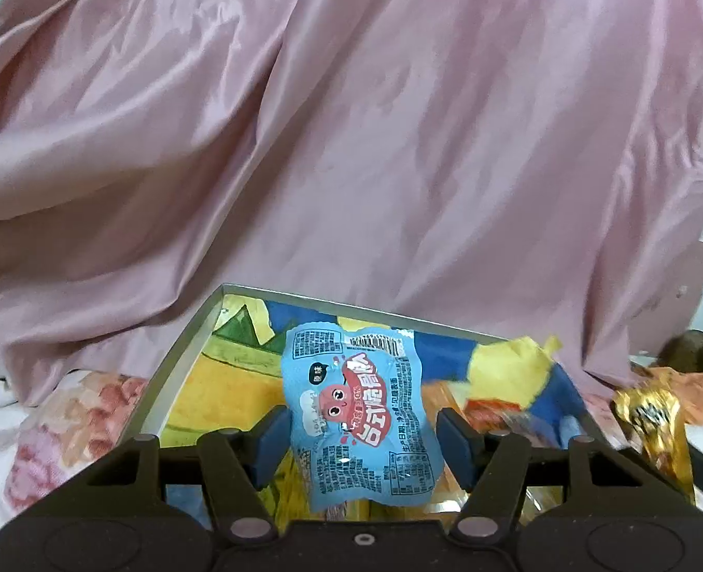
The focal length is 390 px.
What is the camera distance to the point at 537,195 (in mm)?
417

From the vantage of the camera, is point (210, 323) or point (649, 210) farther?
point (649, 210)

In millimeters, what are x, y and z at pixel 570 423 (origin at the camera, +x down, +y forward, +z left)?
(120, 292, -197)

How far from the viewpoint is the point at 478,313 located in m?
0.495

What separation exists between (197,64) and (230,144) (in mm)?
76

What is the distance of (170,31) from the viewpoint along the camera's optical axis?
27.8 centimetres

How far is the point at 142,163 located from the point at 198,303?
6.88 inches

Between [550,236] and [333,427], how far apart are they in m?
0.447

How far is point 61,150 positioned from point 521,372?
0.438 m

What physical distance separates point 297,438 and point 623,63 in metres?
0.538

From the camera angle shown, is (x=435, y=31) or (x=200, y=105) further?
(x=435, y=31)

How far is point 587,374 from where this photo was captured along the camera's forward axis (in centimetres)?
54.1

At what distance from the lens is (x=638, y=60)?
0.374 m

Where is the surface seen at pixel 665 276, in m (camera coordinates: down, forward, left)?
(-0.031, 0.490, -0.523)

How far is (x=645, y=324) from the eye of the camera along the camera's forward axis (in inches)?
26.19

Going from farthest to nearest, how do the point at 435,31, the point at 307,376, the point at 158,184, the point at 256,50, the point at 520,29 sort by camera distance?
the point at 435,31
the point at 520,29
the point at 256,50
the point at 158,184
the point at 307,376

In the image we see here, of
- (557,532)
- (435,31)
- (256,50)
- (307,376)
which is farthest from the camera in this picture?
(435,31)

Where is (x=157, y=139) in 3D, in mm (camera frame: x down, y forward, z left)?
(-102, 226, 131)

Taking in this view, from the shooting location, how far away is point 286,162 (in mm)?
411

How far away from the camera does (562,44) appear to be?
324mm

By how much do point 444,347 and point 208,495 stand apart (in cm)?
34.4

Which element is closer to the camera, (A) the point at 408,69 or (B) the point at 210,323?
(B) the point at 210,323

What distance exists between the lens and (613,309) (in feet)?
1.714
